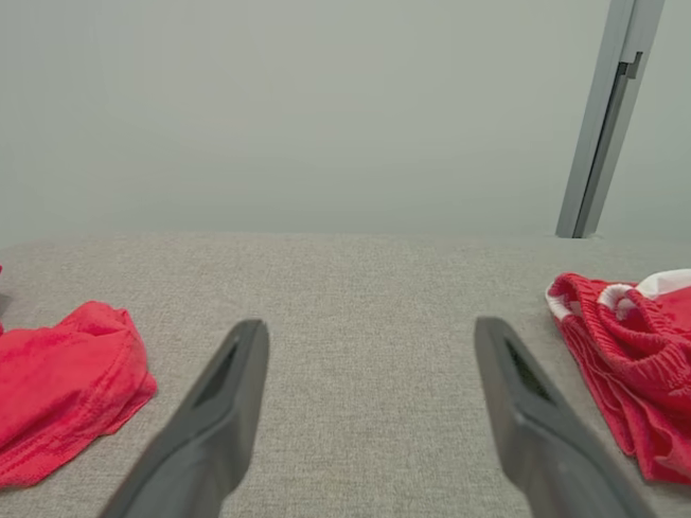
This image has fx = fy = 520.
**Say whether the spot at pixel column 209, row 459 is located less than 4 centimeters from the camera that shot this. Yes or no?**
no

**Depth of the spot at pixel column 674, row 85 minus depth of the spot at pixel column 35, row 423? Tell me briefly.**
The spot at pixel column 674, row 85 sits 44 centimeters further back.

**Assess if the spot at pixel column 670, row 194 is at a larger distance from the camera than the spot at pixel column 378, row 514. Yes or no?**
yes

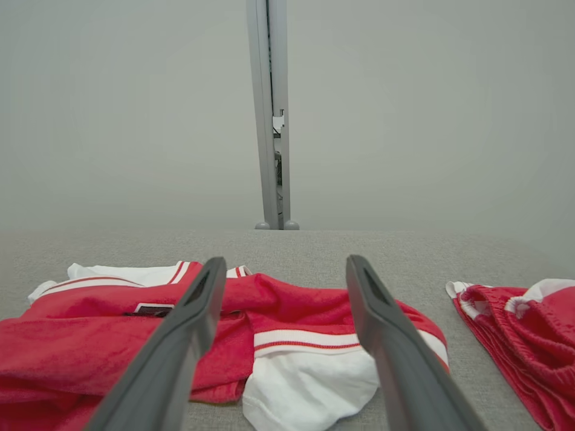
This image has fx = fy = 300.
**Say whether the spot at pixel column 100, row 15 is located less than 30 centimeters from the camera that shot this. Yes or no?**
no

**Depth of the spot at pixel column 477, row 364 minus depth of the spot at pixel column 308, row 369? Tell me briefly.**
The spot at pixel column 477, row 364 sits 4 centimeters further back.

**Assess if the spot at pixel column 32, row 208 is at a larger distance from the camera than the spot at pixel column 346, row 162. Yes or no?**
yes

